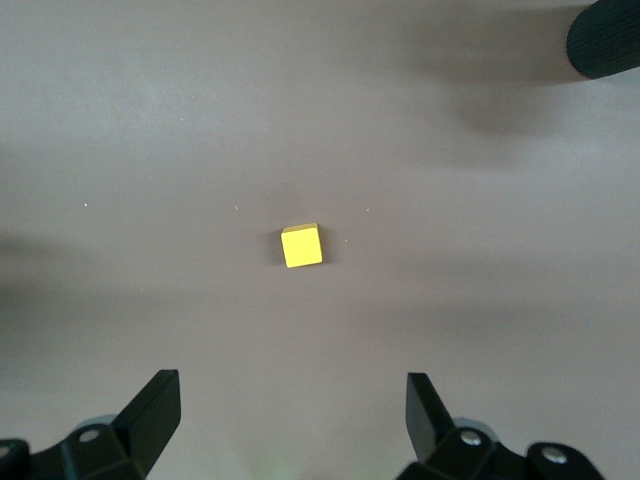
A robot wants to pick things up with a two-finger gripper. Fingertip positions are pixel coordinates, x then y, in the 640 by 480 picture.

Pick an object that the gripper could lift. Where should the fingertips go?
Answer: [[278, 247], [327, 238]]

